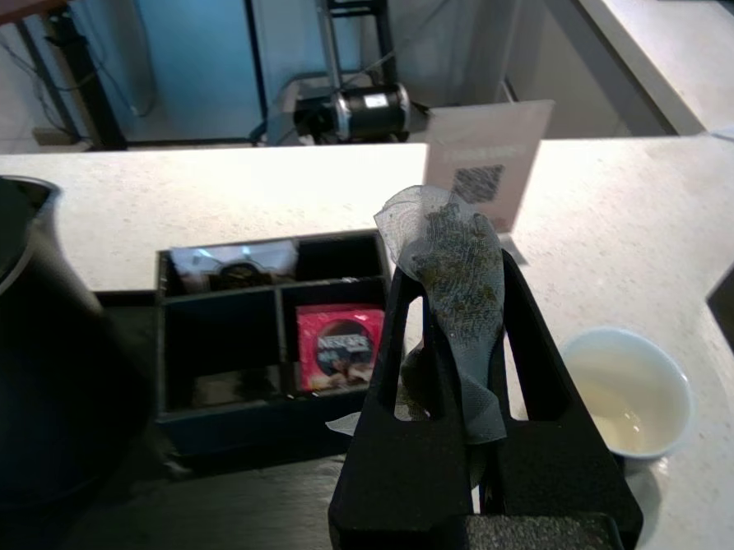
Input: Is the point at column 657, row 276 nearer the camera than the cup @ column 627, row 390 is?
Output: nope
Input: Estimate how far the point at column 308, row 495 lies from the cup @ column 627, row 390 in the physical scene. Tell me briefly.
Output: It comes to 23.2 centimeters.
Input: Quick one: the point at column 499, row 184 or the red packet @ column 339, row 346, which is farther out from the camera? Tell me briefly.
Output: The point at column 499, row 184 lies farther out.
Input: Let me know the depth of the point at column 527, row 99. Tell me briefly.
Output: Approximately 132.6 centimeters.
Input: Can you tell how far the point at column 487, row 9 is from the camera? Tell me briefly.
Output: Depth: 155.7 centimeters.
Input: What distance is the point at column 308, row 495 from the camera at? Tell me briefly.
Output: Close to 38.0 centimeters.
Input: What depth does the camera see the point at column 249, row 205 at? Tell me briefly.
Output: About 56.4 centimeters.
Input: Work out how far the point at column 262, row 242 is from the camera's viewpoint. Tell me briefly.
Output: The point at column 262, row 242 sits about 40.1 centimeters away.
